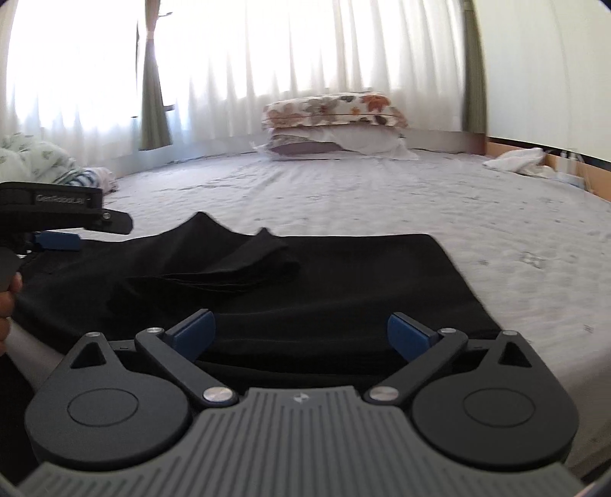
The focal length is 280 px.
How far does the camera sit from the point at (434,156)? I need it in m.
Along the camera's viewing axis, the point at (434,156) is 1.416 m out.

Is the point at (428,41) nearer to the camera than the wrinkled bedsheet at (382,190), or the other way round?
The nearer to the camera, of the wrinkled bedsheet at (382,190) and the point at (428,41), is the wrinkled bedsheet at (382,190).

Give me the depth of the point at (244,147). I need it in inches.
The point at (244,147) sits 73.3 in from the camera.

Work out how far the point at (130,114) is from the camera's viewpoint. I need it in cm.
Seen from the camera, the point at (130,114) lies at a depth of 162.9 cm.

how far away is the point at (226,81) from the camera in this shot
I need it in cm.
The z-distance from the camera to the point at (226,81) is 168.2 cm.

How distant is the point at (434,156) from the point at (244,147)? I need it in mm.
Going straight from the point at (244,147) to the point at (434,156) covers 1230 mm.

